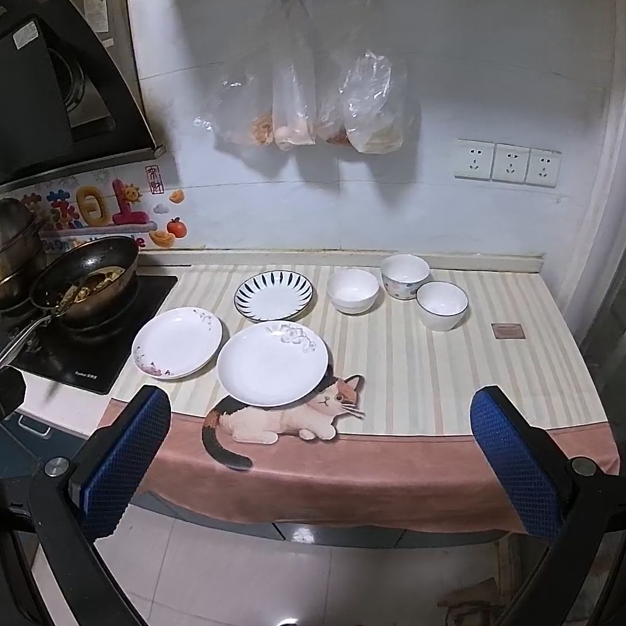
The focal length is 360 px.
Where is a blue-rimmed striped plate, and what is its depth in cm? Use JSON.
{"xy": [273, 294], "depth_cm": 87.1}
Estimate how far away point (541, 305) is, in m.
0.779
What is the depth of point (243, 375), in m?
0.677
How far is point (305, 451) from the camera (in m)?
0.547
